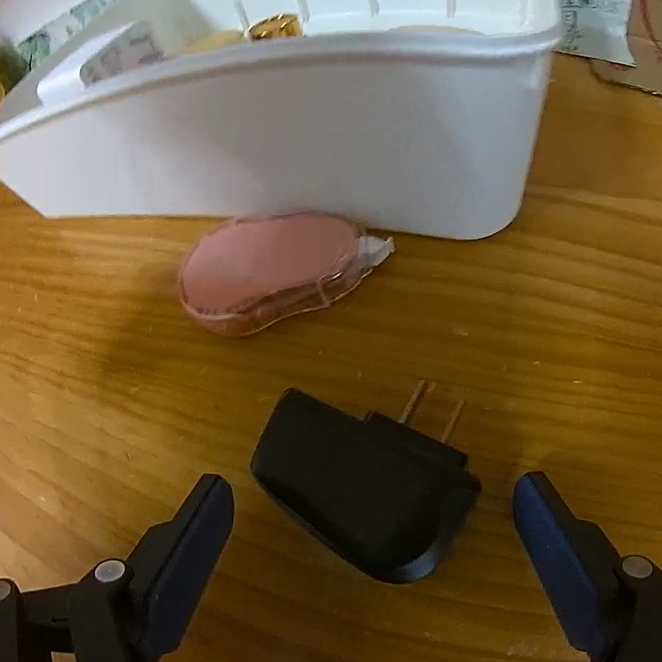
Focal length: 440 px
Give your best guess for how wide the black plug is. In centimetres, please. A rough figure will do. 4cm
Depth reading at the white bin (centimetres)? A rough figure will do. 13cm
